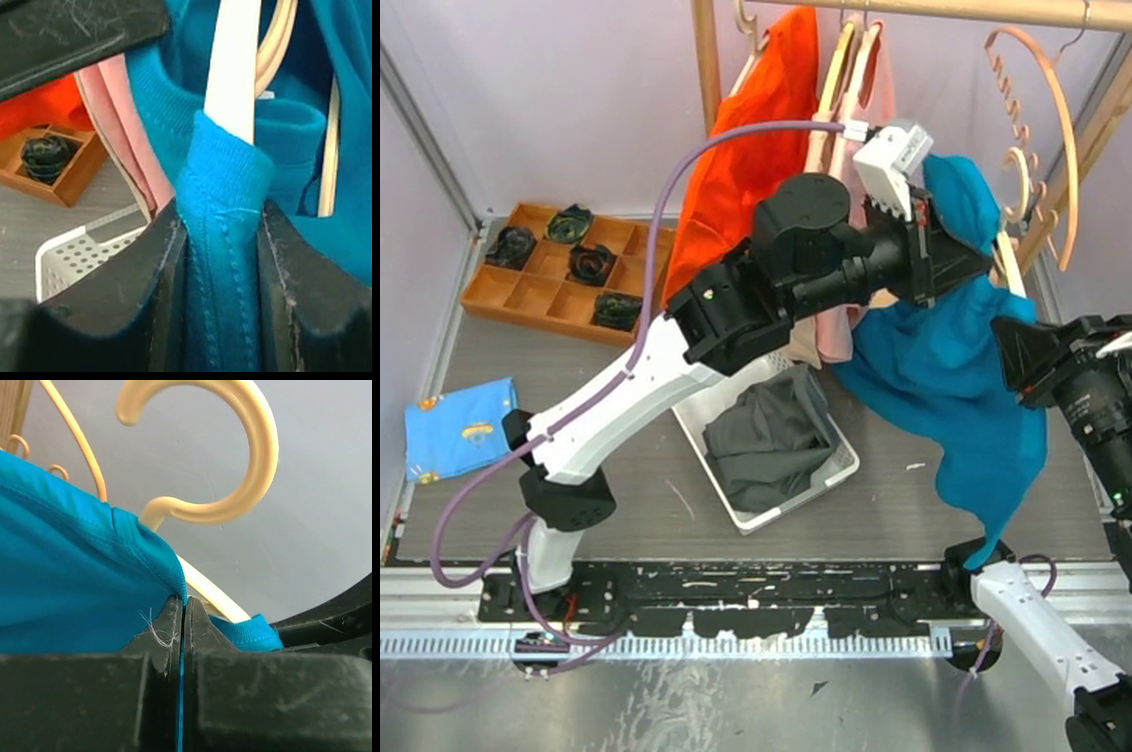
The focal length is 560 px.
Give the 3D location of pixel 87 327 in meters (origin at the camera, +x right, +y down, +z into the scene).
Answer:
(-0.011, 0.016, 0.067)

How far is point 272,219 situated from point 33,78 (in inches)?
3.05

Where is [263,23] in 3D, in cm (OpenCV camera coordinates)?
(2.4, -5.1, 17.0)

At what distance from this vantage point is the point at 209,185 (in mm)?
120

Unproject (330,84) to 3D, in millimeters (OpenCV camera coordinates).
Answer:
(54, -38, 202)

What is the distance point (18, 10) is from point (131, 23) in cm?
3.0

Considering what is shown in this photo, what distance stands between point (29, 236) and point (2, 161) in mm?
159

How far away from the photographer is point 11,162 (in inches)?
36.11

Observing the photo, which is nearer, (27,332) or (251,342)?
(27,332)

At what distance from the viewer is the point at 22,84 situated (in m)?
0.15

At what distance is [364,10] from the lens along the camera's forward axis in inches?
8.61

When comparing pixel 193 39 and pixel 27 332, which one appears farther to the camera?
pixel 193 39

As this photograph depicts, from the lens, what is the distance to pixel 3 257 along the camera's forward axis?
816 mm

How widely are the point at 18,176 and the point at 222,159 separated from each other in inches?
29.50

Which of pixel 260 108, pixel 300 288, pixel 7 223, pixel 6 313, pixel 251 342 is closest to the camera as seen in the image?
pixel 6 313

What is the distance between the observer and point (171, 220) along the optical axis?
124mm

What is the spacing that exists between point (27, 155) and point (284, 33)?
2.286 feet

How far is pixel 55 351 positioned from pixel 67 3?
0.398ft

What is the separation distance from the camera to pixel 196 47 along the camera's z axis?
0.17 m

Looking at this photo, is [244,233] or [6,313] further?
[244,233]

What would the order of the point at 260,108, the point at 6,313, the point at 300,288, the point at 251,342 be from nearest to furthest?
the point at 6,313
the point at 300,288
the point at 251,342
the point at 260,108

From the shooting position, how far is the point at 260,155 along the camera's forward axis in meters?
0.12

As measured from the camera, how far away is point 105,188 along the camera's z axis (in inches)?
32.22
